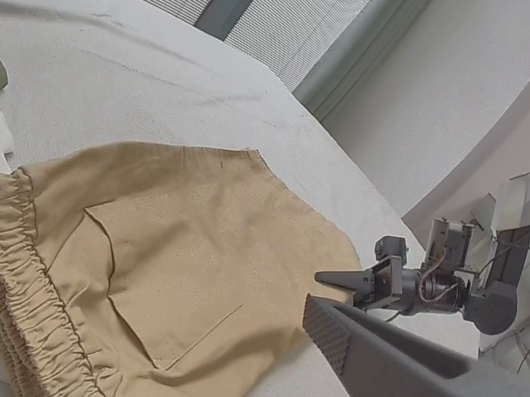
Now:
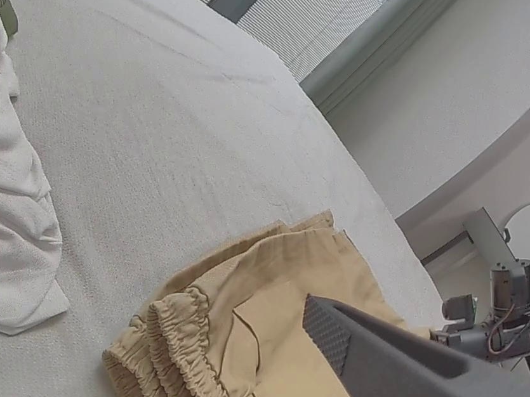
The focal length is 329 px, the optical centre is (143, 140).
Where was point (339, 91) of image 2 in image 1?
[334, 93]
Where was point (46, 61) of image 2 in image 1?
[37, 110]
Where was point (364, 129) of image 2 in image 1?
[363, 128]
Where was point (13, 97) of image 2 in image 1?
[8, 154]
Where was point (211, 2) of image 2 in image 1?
[198, 21]
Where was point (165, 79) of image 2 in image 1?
[157, 111]
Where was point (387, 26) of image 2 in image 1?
[374, 23]
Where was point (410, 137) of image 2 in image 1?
[410, 131]
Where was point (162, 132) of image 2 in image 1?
hidden
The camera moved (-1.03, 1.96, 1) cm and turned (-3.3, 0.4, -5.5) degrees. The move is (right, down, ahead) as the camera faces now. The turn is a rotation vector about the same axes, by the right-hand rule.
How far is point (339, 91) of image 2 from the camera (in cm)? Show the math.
Match in image 1: (334, 93)
Lens distortion: too large to triangulate
Depth by eye ≈ 174.9 cm
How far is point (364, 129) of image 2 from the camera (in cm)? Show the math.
Match in image 1: (363, 128)
Lens distortion: too large to triangulate
Depth by eye ≈ 179.0 cm
